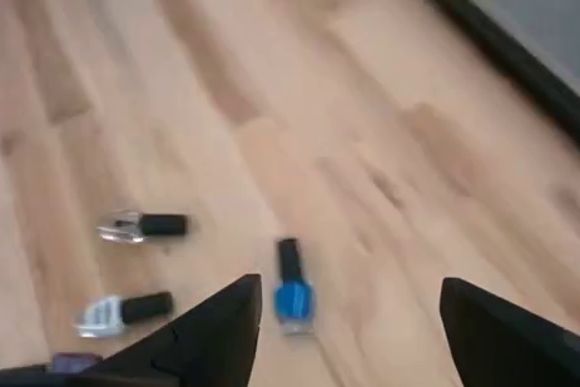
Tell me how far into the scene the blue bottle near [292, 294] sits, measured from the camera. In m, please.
Estimated at 0.256 m.
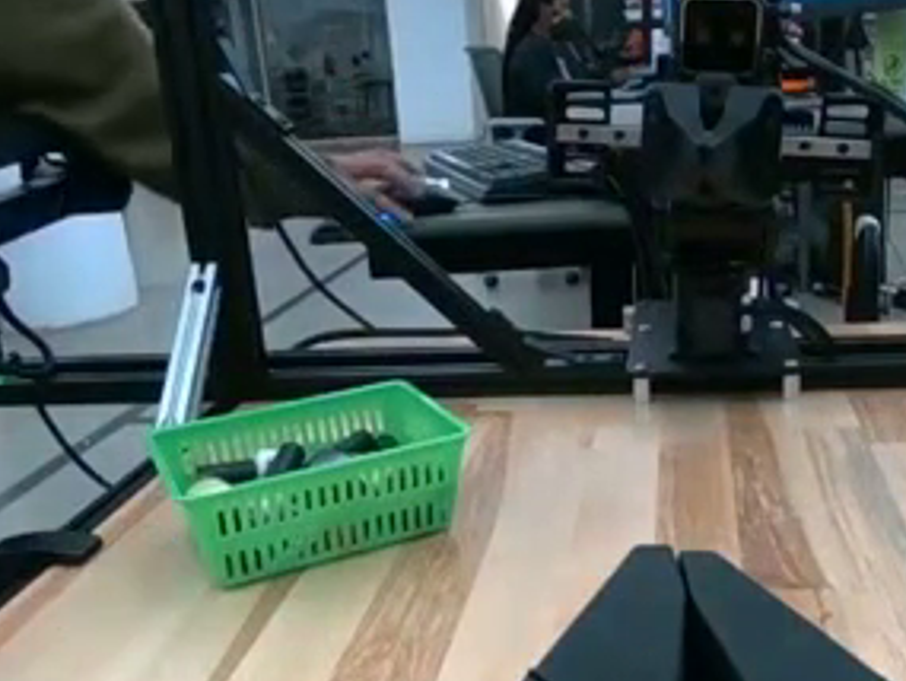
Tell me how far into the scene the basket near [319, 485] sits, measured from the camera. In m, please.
Estimated at 0.521 m.
